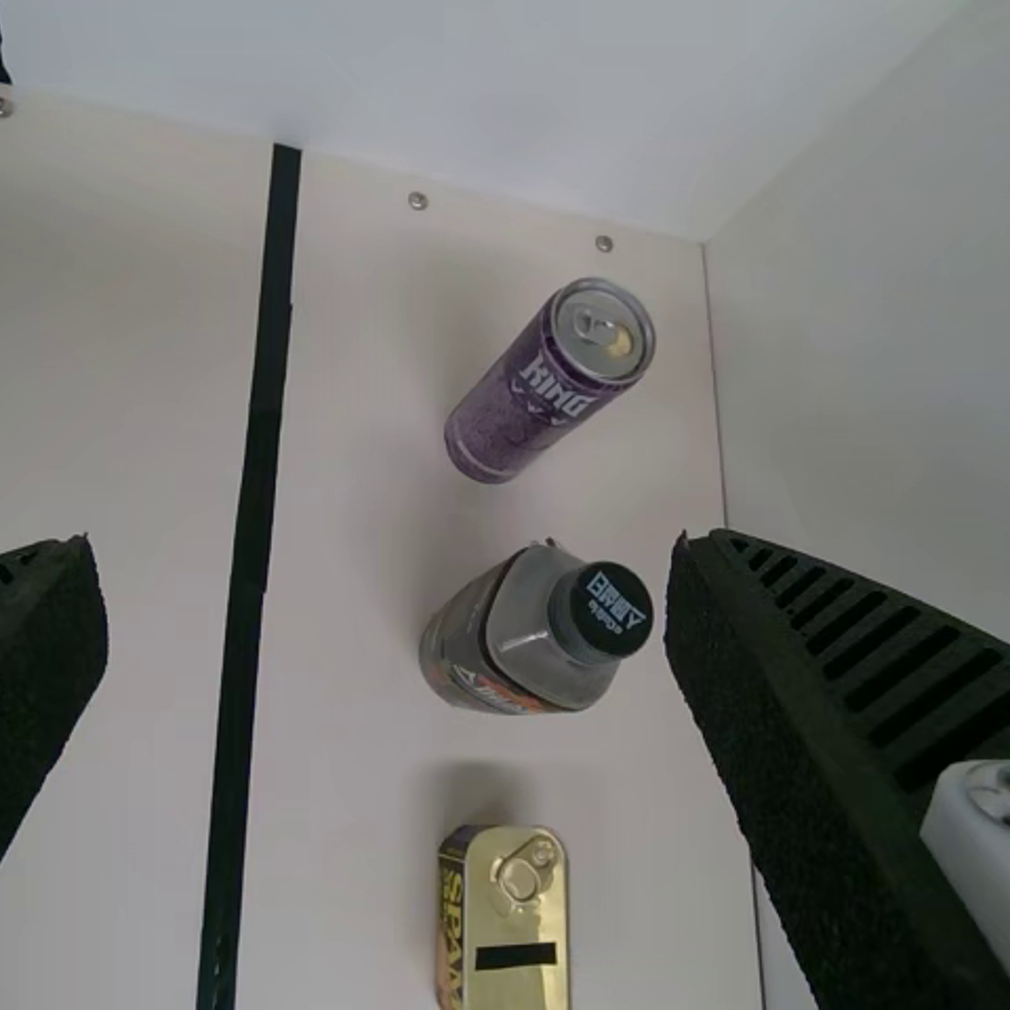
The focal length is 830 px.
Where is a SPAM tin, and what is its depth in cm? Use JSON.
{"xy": [508, 926], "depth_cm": 39.6}
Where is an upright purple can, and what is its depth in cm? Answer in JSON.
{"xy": [529, 400], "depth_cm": 41.1}
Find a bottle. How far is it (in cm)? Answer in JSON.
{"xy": [508, 634], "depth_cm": 35.6}
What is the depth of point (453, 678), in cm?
41.3
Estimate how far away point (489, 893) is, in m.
0.398
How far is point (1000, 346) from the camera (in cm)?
38.5
